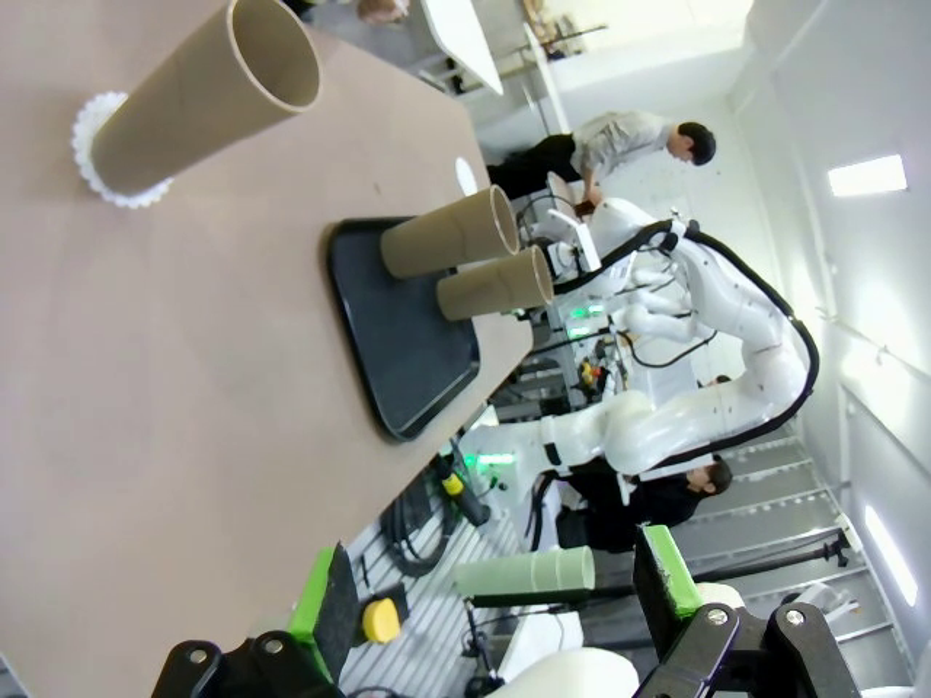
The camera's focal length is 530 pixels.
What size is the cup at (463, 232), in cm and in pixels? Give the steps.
Physical size ≈ 17.3 cm
Opposite edges: (383, 260), (513, 216)
Size in the image = √((513 − 383)² + (260 − 216)²) = 137 px
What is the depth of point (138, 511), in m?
0.288
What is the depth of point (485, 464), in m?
1.106
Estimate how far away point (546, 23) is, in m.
4.376
